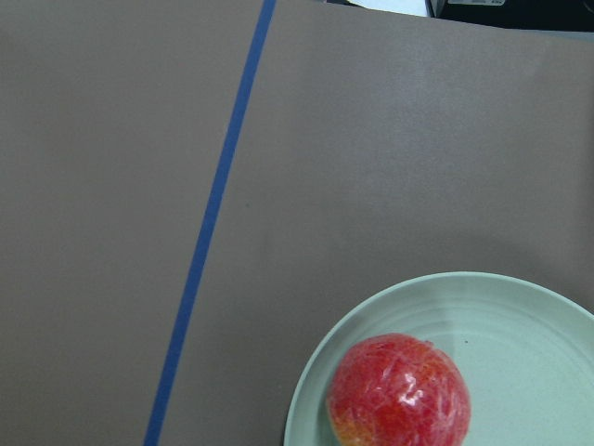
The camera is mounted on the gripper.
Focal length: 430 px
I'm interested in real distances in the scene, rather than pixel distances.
Pixel (x=123, y=301) lies at a distance from pixel (x=574, y=147) of about 0.347 meters.
The scene depth at pixel (x=350, y=218) is 0.313 meters.
Relative to the camera, pixel (x=261, y=37) sits at a depth of 0.345 meters.
Pixel (x=374, y=244) is at a depth of 0.308 meters.
The straight-line distance between pixel (x=374, y=244) and pixel (x=261, y=37) is 0.189 meters.
